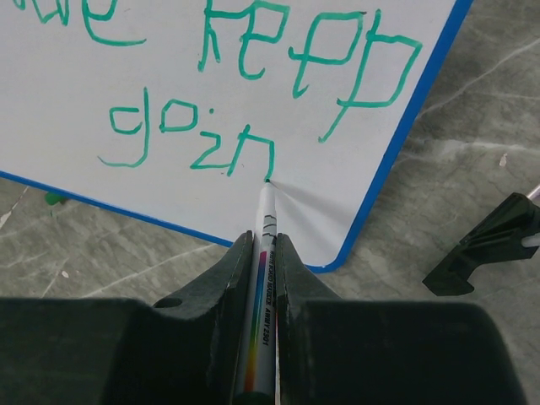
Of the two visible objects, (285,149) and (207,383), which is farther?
(285,149)

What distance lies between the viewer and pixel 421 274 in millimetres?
214

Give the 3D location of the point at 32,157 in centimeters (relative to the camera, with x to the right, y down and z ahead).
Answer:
(-16.5, -2.9, 22.2)

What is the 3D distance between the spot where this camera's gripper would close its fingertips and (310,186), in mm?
52

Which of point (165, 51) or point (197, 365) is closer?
point (197, 365)

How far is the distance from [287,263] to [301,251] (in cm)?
11.3

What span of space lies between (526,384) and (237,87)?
24.4cm

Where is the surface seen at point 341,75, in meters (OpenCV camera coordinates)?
(0.029, -0.056, 0.148)

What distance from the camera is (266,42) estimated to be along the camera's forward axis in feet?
0.482

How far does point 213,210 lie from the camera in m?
0.215

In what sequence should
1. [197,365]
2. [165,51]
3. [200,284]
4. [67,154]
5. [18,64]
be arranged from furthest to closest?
[67,154], [18,64], [165,51], [200,284], [197,365]

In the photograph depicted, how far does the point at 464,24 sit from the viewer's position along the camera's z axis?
194 mm

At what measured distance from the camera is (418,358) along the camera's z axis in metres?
0.032

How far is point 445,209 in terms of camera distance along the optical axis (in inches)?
8.12

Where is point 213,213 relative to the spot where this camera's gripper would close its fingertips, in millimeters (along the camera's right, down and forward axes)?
(-36, -10, 68)

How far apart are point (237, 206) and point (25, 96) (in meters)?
0.141

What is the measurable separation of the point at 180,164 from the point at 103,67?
0.064 meters

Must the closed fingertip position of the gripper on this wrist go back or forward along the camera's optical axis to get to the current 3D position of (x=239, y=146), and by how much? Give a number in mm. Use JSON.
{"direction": "forward", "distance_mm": 32}

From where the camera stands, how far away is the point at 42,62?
0.585ft

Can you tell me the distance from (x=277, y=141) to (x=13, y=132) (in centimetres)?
17.5

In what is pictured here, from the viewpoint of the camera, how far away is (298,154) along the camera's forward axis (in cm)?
17.7

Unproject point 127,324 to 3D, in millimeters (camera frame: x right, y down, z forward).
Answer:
(-15, 13, 34)

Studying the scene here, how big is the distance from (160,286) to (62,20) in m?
0.195

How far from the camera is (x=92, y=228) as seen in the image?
28.8 cm

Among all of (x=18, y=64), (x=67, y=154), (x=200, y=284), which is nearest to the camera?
(x=200, y=284)

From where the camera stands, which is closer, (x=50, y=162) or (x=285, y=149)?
(x=285, y=149)

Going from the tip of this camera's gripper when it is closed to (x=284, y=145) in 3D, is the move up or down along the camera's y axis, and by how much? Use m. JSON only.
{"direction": "up", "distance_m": 0.048}
